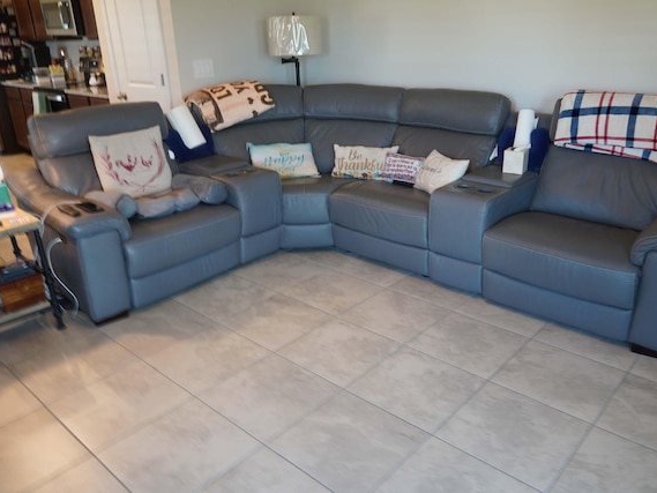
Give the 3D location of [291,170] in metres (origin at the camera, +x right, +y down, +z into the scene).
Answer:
(-0.26, -0.53, 3.68)

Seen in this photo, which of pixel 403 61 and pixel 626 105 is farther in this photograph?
pixel 403 61

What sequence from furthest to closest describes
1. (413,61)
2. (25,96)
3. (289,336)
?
1. (25,96)
2. (413,61)
3. (289,336)

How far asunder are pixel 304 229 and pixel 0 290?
1.70m

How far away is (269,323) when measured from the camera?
2664 mm

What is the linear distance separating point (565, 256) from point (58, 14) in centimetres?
521

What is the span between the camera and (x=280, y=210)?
3.36 metres

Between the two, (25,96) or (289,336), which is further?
(25,96)

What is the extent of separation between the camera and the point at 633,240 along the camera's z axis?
95.8 inches

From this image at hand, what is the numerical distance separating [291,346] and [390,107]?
200cm

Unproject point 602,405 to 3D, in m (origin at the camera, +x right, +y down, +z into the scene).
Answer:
(1.05, 0.61, 2.00)

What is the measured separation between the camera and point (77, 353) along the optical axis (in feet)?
8.07

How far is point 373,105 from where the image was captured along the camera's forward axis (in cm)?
376

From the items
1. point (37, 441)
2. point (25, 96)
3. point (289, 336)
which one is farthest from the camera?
point (25, 96)

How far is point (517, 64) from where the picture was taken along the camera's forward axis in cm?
333

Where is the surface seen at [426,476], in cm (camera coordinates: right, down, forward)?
(32, 76, 173)

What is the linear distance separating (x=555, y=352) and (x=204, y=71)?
3.12 metres

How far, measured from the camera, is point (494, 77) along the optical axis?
3.46 metres

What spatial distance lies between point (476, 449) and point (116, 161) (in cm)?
247

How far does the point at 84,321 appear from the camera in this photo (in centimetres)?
272

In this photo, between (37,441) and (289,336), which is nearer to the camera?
(37,441)

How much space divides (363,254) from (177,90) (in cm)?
190

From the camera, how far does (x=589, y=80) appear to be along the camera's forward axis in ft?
10.1
